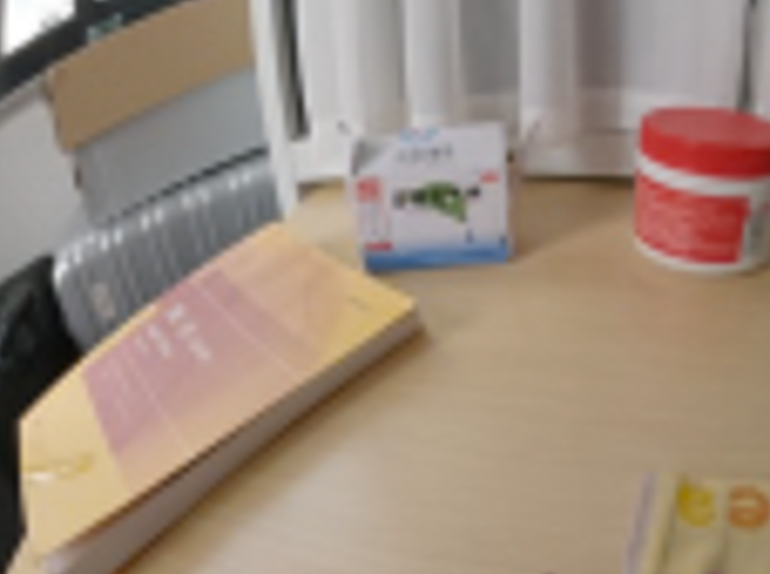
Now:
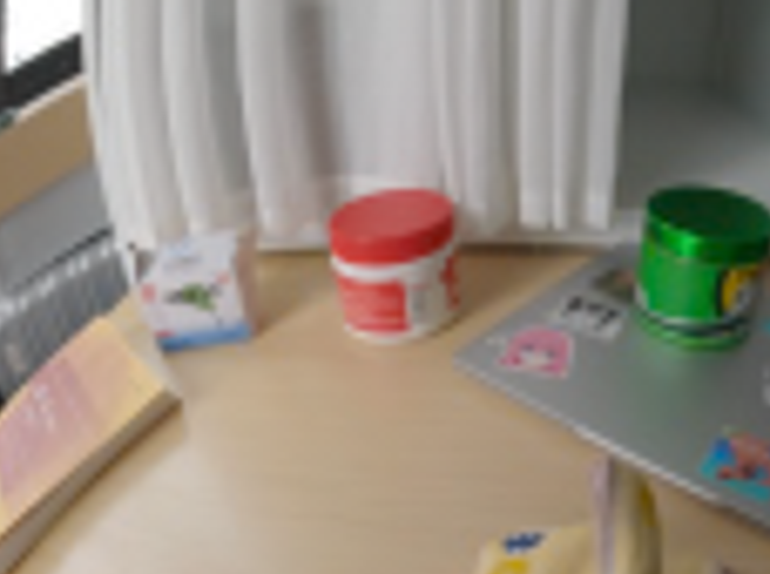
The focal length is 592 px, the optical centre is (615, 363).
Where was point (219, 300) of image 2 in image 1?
[474, 207]
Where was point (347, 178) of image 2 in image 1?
[624, 93]
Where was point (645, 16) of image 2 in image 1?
out of view
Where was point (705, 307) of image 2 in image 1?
out of view
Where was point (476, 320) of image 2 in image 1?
out of view
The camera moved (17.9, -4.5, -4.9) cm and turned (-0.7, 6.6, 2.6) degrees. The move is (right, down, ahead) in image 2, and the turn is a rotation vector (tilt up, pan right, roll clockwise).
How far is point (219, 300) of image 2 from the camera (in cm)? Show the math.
Match in image 1: (474, 207)
Lens distortion: too large to triangulate
Estimated depth ≈ 38.3 cm
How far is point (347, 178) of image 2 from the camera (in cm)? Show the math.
Match in image 1: (624, 93)
Lens distortion: too large to triangulate
Estimated depth ≈ 46.1 cm
